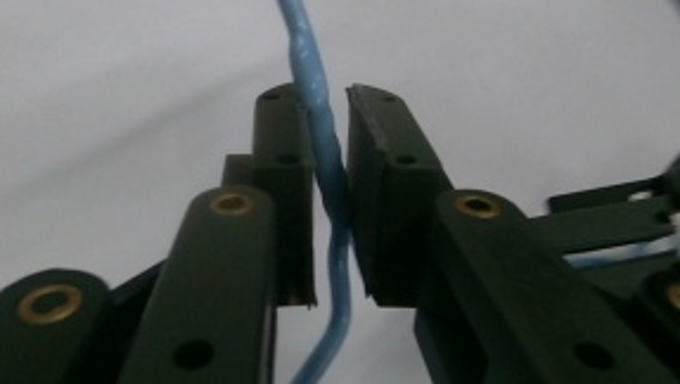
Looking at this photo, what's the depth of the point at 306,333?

The depth is 14.5 centimetres.

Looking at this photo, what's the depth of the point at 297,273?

The depth is 8.6 centimetres.

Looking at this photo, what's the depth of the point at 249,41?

The depth is 16.9 centimetres.

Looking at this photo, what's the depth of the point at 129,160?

The depth is 13.5 centimetres.

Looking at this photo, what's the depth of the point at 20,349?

The depth is 5.0 centimetres.

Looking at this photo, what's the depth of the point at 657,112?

The depth is 30.2 centimetres.

